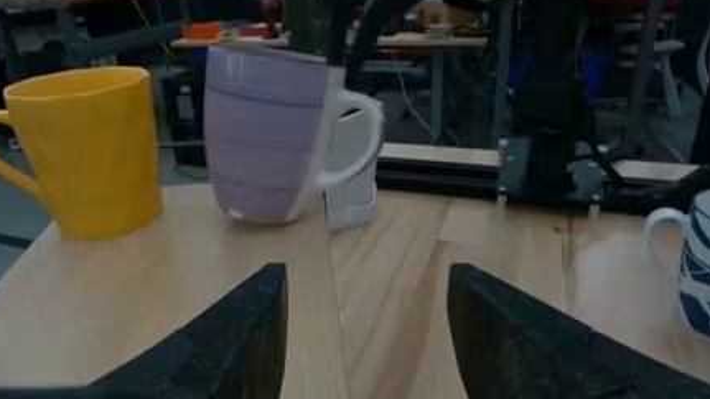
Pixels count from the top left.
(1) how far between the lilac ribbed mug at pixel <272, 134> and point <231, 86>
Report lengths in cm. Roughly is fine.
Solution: Around 4 centimeters.
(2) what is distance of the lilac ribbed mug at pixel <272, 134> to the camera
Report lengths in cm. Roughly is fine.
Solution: Around 31 centimeters.
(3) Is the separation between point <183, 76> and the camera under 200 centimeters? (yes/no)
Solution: No.
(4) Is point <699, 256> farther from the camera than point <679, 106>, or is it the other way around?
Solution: Point <679, 106>.
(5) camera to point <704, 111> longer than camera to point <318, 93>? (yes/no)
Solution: Yes.
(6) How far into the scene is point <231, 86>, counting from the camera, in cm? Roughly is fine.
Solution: Around 30 centimeters.
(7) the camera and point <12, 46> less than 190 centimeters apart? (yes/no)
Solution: No.
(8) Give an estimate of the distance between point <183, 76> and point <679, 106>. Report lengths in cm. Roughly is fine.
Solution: Around 258 centimeters.
